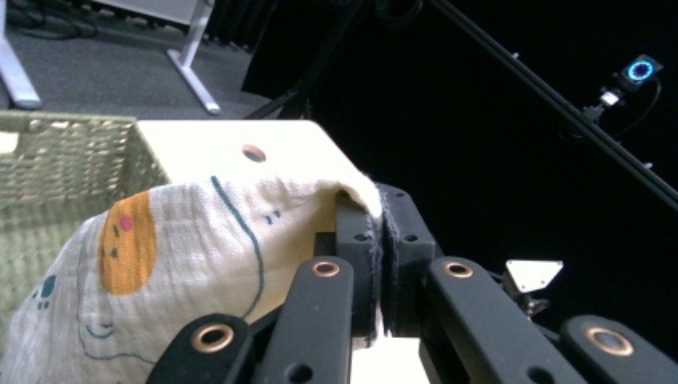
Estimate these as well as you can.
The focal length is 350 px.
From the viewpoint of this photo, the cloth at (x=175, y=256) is 0.1 metres away.
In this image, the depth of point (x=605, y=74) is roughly 1.1 metres.
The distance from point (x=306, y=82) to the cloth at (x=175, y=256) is 1.7 metres.
